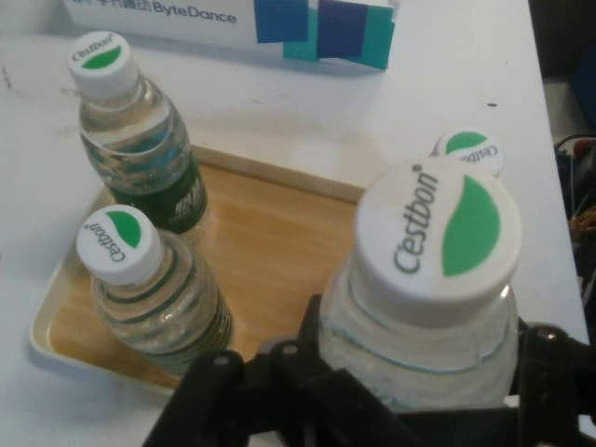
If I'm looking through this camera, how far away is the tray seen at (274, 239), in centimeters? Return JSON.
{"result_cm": 45}
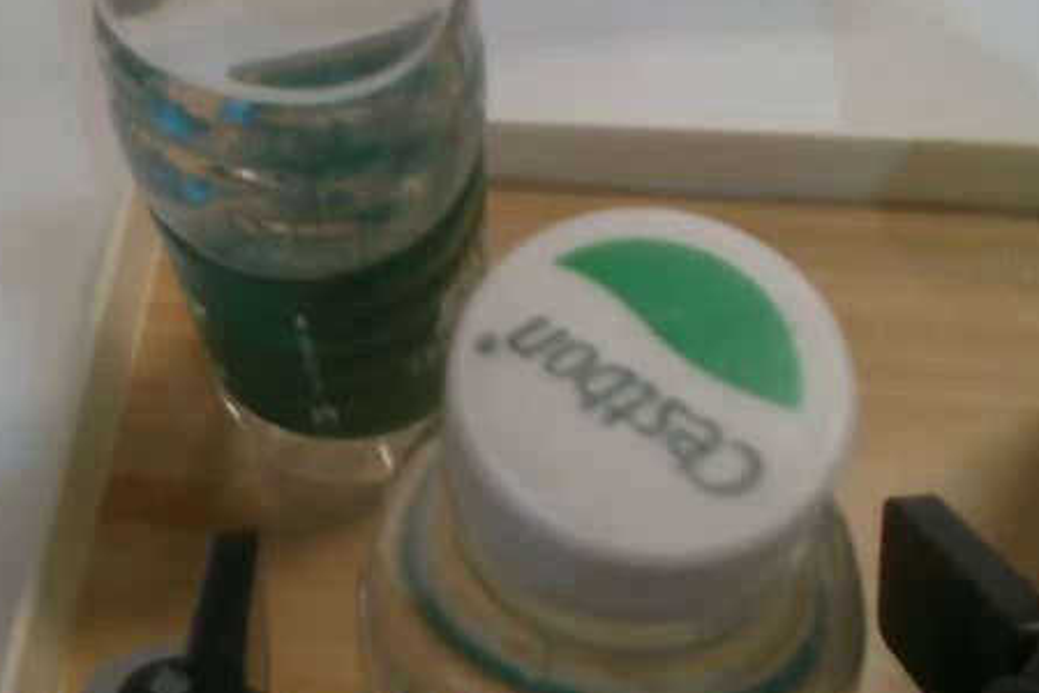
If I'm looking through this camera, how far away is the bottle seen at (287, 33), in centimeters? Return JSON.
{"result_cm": 19}
